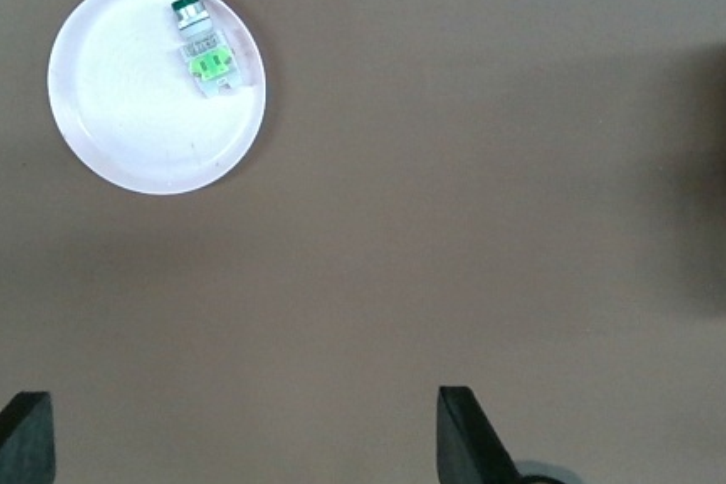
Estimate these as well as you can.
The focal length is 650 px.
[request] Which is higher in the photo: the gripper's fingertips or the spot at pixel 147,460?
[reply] the gripper's fingertips
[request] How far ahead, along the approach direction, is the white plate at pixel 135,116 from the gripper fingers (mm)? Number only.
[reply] 412
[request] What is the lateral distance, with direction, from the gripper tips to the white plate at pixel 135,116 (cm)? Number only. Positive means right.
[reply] -12.6
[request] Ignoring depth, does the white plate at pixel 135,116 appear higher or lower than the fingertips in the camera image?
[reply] higher
